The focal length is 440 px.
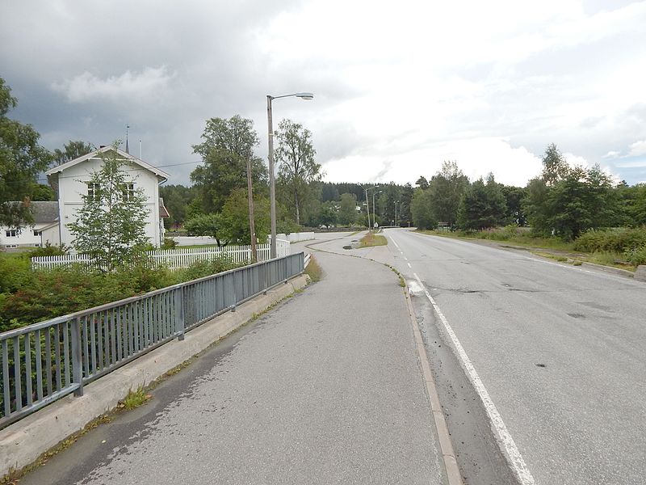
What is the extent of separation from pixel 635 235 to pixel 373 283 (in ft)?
48.4

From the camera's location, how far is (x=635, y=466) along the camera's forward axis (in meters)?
3.31

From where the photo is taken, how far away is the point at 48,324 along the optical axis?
3793 mm

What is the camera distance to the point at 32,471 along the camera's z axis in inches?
132

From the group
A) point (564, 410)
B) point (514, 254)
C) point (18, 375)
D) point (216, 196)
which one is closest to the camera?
point (18, 375)

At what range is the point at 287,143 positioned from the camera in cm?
6569

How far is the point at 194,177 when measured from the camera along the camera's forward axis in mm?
54125

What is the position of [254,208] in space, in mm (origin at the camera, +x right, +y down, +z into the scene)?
(-3776, -1899, 24219)

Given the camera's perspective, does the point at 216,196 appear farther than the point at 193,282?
Yes

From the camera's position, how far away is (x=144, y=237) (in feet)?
36.8

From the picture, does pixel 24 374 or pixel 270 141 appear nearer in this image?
pixel 24 374

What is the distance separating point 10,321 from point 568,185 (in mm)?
34695

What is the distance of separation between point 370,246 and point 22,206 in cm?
2848

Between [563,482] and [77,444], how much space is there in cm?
392

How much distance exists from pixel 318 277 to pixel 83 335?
1391cm

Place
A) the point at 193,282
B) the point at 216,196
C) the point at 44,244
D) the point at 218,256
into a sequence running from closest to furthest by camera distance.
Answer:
the point at 193,282 → the point at 218,256 → the point at 44,244 → the point at 216,196

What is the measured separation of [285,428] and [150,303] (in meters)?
2.64

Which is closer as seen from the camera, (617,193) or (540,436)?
(540,436)

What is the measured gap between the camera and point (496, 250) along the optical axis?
30812 millimetres

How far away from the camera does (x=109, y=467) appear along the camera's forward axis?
135 inches

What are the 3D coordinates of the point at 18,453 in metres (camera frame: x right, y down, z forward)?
(-2.30, 1.60, 3.31)

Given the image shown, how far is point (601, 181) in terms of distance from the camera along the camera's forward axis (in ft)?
103

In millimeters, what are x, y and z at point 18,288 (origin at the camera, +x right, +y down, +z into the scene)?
(-5306, 808, 7617)
